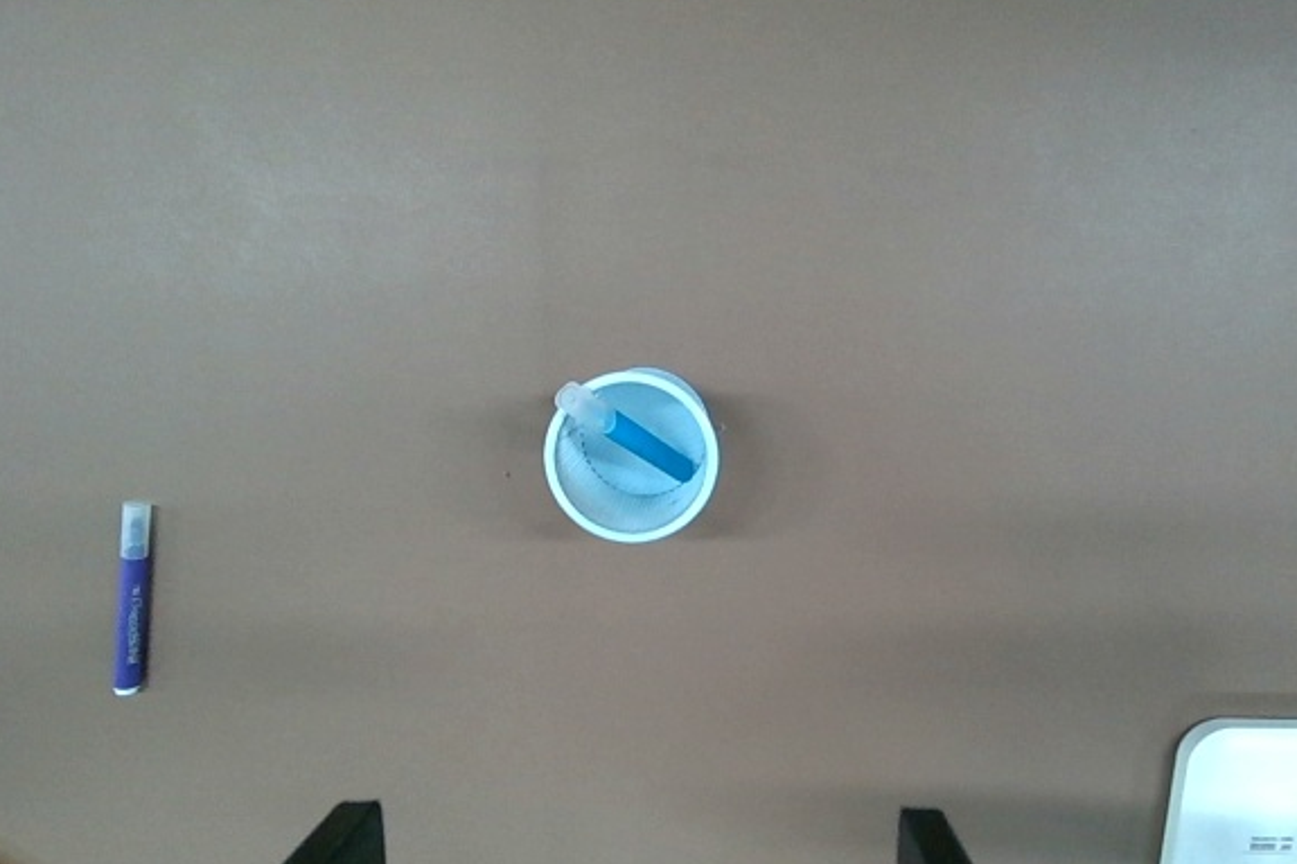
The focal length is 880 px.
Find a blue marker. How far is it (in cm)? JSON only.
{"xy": [131, 596], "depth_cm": 56.3}
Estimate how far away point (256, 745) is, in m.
0.594
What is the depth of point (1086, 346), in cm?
53.2
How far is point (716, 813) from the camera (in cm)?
60.1
